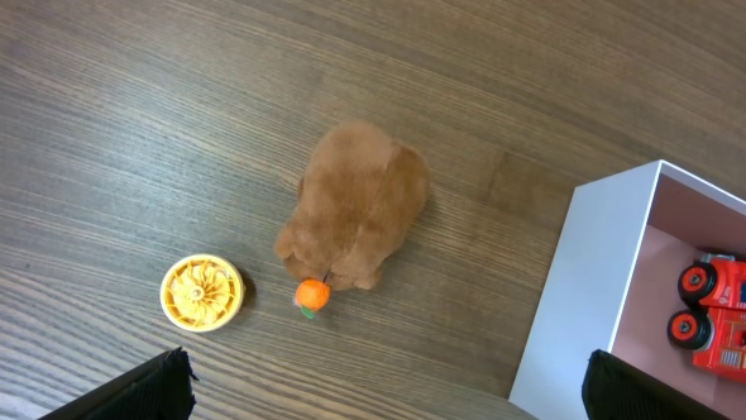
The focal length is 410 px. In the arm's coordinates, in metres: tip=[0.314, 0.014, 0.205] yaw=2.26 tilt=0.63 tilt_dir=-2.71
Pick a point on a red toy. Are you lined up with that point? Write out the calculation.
Red toy: at (733, 327)
Spot straight below the gripper: (334, 312)
Error right in the image ≈ 0.304 m
Error up in the image ≈ -0.008 m
Image right, in the arm's axes = (cos(yaw), sin(yaw)) = (cos(2.26), sin(2.26)) = (-0.636, 0.772)
Image up, in the arm's axes = (-sin(yaw), cos(yaw)) = (-0.772, -0.636)
Move = error right * image right + error up * image up = 0.304 * (-0.636, 0.772) + (-0.008) * (-0.772, -0.636) = (-0.187, 0.240) m
New position = tip + move = (0.314, 0.014) + (-0.187, 0.240) = (0.127, 0.254) m
Distance to move = sqrt((-0.187)^2 + 0.240^2) = 0.304 m
Lined up (within 0.02 m)? 0.304 >= 0.02, so no
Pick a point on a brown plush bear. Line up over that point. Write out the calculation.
Brown plush bear: at (366, 180)
Spot straight below the gripper: (334, 312)
Error right in the image ≈ 0.009 m
Error up in the image ≈ 0.079 m
Image right, in the arm's axes = (cos(yaw), sin(yaw)) = (cos(2.26), sin(2.26)) = (-0.636, 0.772)
Image up, in the arm's axes = (-sin(yaw), cos(yaw)) = (-0.772, -0.636)
Move = error right * image right + error up * image up = 0.009 * (-0.636, 0.772) + 0.079 * (-0.772, -0.636) = (-0.067, -0.043) m
New position = tip + move = (0.314, 0.014) + (-0.067, -0.043) = (0.247, -0.029) m
Distance to move = sqrt((-0.067)^2 + (-0.043)^2) = 0.080 m
Lined up before moving (within 0.02 m)? 0.080 >= 0.02, so no
